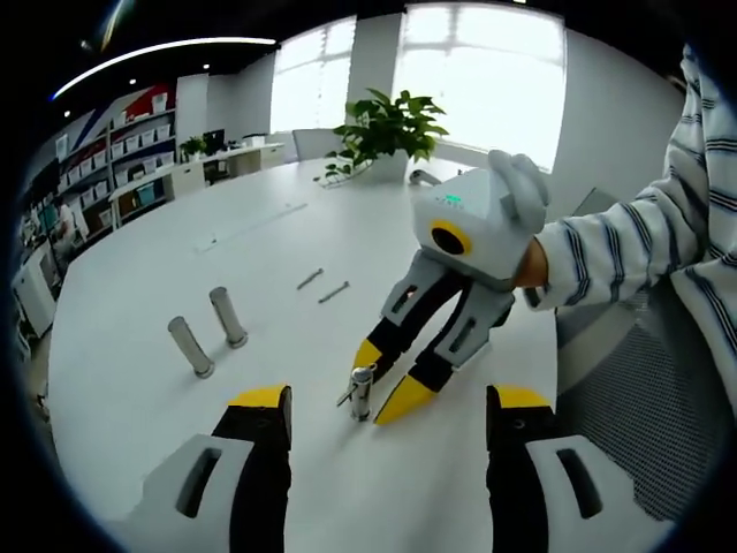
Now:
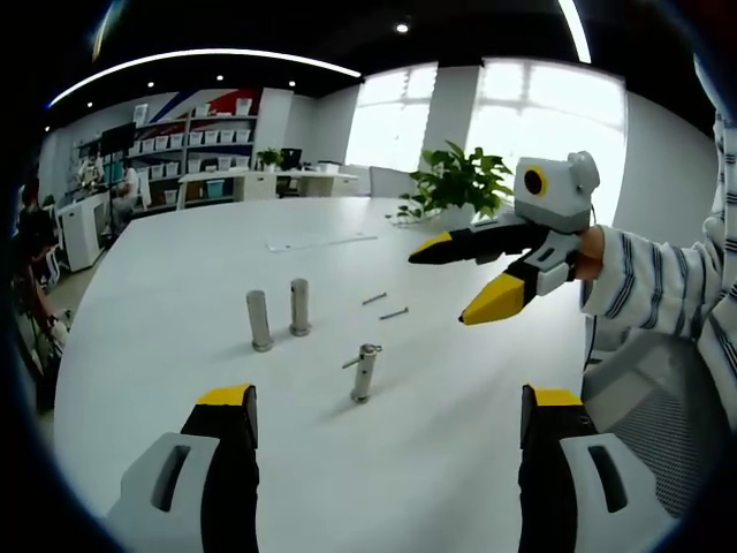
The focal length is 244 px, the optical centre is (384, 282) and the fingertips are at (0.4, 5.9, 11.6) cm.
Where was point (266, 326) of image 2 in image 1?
[199, 349]
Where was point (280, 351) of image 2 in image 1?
[221, 372]
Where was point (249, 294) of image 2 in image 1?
[170, 323]
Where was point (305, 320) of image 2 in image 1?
[239, 328]
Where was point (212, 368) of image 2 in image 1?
[166, 409]
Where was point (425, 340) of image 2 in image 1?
[371, 317]
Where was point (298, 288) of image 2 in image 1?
[219, 299]
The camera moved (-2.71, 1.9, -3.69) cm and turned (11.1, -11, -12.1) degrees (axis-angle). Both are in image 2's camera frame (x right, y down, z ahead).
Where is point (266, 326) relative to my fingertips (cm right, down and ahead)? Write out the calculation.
Match in image 1: (199, 349)
Lens distortion: significant, but it mostly cancels in the depth
Without the rotation = (199, 349) rotated by (-11.1, 11, 12.1) degrees = (243, 357)
Shift in y = 357 − 326 = 31 px
Pixels from centre = 357 − 282 = 75 px
Depth = (focal length × move down − pixels from centre × move ahead) / shift = (244 × 1.9 − 75 × (-3.69)) / 31 = (463.6 − (-276.75)) / 31 = 740.35 / 31 = 23.9 cm
Right of the camera ≈ -12.7 cm
Down from the camera ≈ 4.7 cm
From the fingertips = (right, down, depth) − fingertips = (-12.7, 4.7, 23.9) − (0.4, 5.9, 11.6) = (-13.1, -1.2, 12.3) cm
Between the fingers? no
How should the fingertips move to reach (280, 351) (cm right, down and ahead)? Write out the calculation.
Match in image 1: (221, 372)
Lens distortion: significant, but it mostly cancels in the depth
Without the rotation = (221, 372) rotated by (-11.1, 11, 12.1) degrees = (253, 385)
Shift in y = 385 − 351 = 34 px
Pixels from centre = 385 − 282 = 103 px
Depth = (focal length × move down − pixels from centre × move ahead) / shift = (244 × 1.9 − 103 × (-3.69)) / 34 = (463.6 − (-380.07)) / 34 = 843.67 / 34 = 24.8 cm
Right of the camera ≈ -11.7 cm
Down from the camera ≈ 7.7 cm
From the fingertips = (right, down, depth) − fingertips = (-11.7, 7.7, 24.8) − (0.4, 5.9, 11.6) = (-12.1, 1.8, 13.2) cm
Between the fingers? no
